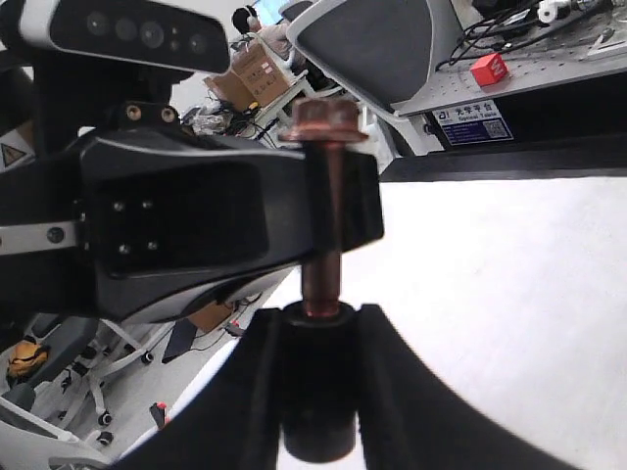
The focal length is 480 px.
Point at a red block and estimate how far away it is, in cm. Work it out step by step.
Position in the image: (487, 69)
Opposite edges: (483, 57), (496, 83)
Size in the image = sqrt((496 - 483)^2 + (83 - 57)^2) = 29 px
True size: about 4.1 cm
Depth = focal length * true size / size in the image = 480 * 4.1 / 29 = 67.9 cm
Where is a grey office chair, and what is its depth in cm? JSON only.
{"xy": [372, 44], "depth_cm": 119.2}
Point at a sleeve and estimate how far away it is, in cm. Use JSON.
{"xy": [315, 393], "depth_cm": 10.6}
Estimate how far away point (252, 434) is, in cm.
7.8
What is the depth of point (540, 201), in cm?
50.5
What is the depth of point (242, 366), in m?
0.094
